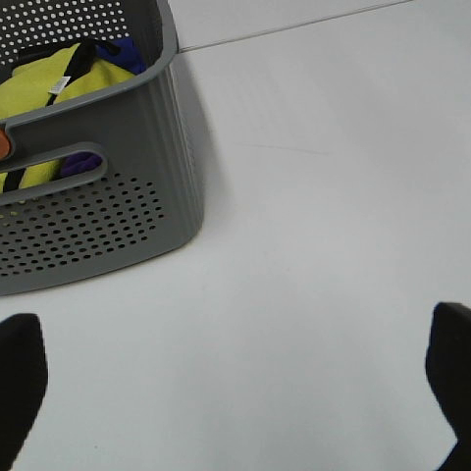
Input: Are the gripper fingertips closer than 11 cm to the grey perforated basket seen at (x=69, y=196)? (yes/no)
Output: no
